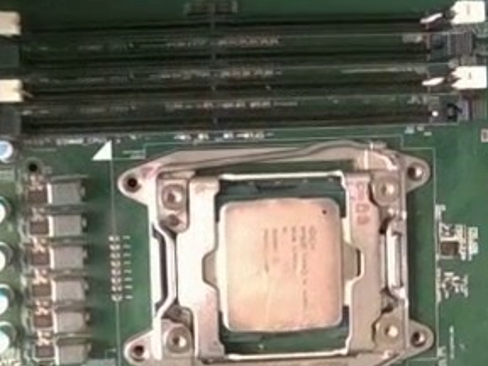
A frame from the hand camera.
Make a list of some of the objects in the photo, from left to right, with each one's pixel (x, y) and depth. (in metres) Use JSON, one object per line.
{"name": "black RAM slot", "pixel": [102, 121], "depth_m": 0.217}
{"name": "black RAM slot", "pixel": [160, 33], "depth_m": 0.217}
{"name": "black RAM slot", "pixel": [197, 51], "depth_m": 0.217}
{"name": "metal CPU socket", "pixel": [280, 261], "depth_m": 0.215}
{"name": "black RAM slot", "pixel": [402, 58], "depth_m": 0.219}

